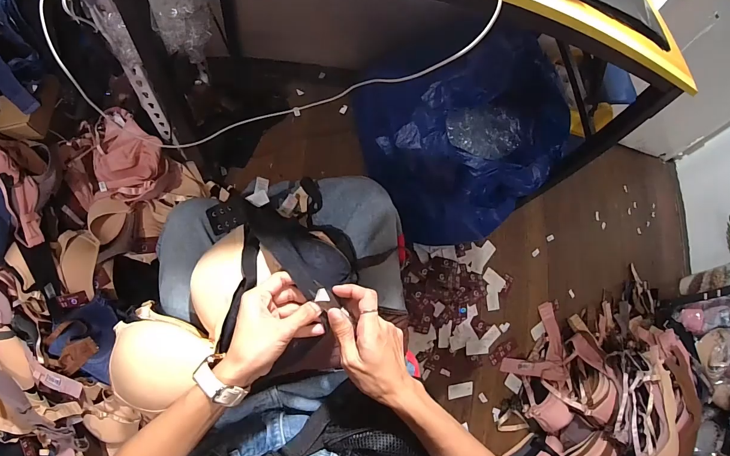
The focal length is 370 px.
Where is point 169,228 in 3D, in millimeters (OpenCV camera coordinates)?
(-292, 4, 498)

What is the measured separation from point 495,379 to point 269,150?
85.9cm

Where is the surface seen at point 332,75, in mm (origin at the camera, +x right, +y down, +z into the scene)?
(-84, -436, 990)

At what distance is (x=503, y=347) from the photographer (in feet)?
2.99

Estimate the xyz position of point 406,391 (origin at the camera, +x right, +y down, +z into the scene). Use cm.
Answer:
(4.8, 16.8, 35.2)

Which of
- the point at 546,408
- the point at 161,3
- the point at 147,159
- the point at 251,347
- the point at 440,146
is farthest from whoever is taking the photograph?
the point at 546,408

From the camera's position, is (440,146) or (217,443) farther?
(440,146)

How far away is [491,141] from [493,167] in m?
0.27

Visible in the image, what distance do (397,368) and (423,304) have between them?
1.712 feet

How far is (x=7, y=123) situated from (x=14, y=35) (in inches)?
9.68

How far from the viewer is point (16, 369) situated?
0.44 metres

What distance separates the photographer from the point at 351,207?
1.737 ft

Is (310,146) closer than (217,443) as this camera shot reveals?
No

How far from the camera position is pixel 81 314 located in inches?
22.57

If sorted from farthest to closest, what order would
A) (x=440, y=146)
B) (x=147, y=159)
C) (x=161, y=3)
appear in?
1. (x=147, y=159)
2. (x=440, y=146)
3. (x=161, y=3)

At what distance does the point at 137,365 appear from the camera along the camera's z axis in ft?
1.13

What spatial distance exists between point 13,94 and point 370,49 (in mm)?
790

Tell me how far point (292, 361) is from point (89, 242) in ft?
1.67

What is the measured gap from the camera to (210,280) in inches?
16.14

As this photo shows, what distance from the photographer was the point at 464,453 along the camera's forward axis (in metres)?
0.33

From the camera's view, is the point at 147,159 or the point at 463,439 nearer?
the point at 463,439

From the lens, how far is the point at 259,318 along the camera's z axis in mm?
333

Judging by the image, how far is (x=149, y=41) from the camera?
14.10 inches
